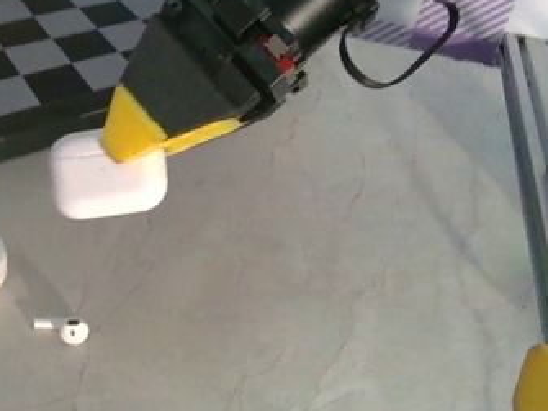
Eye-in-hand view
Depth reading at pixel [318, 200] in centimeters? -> 45.9 centimeters
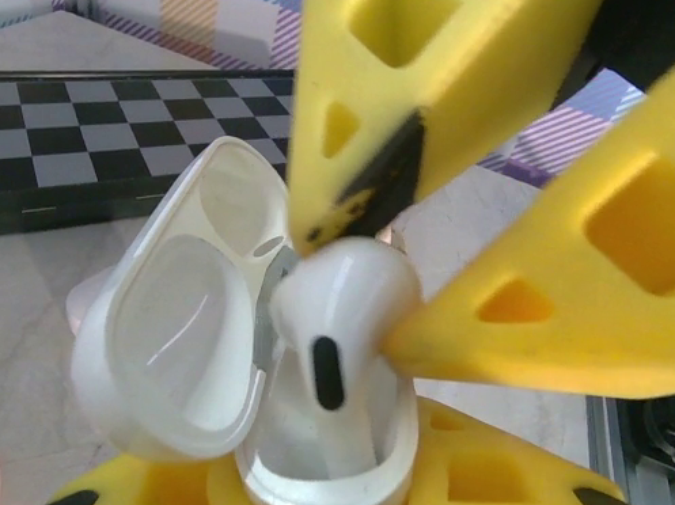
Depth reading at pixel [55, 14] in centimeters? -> 68.3 centimeters
